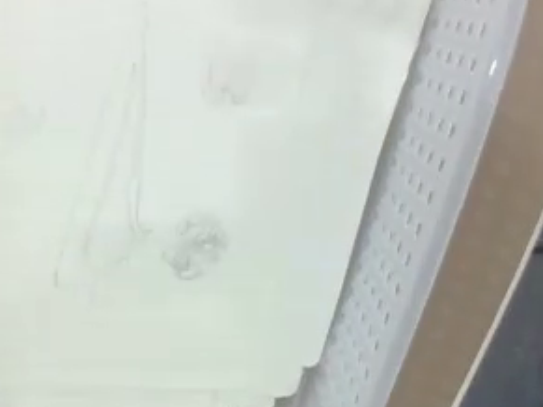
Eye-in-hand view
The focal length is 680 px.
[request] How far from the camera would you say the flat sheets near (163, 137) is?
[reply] 28.2 cm.
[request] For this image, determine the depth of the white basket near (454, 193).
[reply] 22.2 cm.
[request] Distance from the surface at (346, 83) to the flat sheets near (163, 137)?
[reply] 7.9 cm.
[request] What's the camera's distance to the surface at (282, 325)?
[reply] 30.8 cm.
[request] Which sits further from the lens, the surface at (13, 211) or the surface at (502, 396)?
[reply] The surface at (502, 396).
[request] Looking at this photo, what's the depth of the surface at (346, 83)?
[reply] 28.0 cm.
